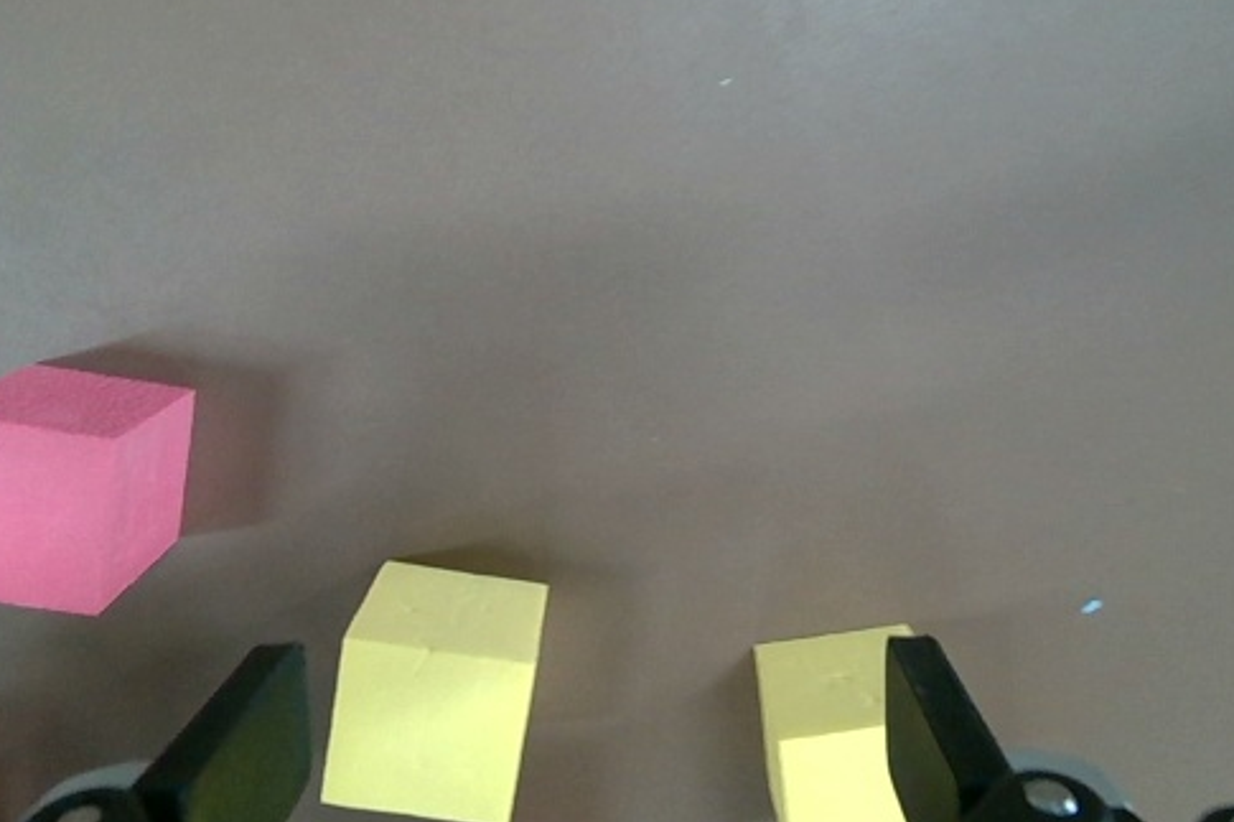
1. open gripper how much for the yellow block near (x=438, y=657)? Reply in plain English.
About 6.1 cm.
